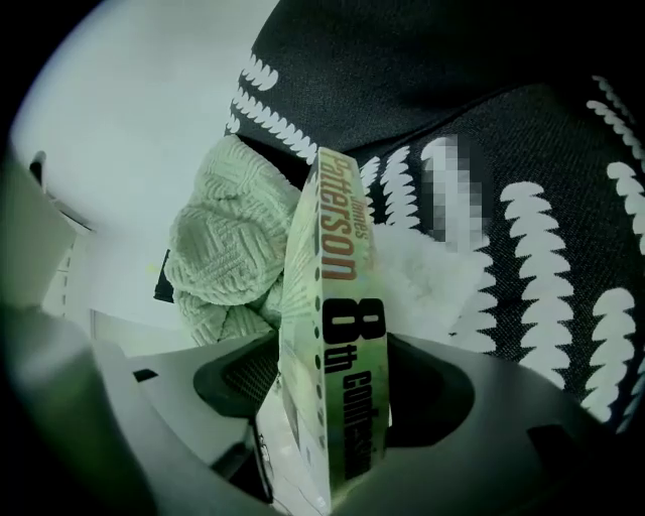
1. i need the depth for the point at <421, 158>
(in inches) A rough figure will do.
6 inches
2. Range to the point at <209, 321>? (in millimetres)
238 millimetres
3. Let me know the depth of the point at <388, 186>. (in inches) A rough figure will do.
8 inches
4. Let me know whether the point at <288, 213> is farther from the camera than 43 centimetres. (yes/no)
No
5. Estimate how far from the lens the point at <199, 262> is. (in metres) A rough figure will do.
0.21 metres
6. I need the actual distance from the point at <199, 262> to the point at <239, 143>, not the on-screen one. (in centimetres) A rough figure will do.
25 centimetres
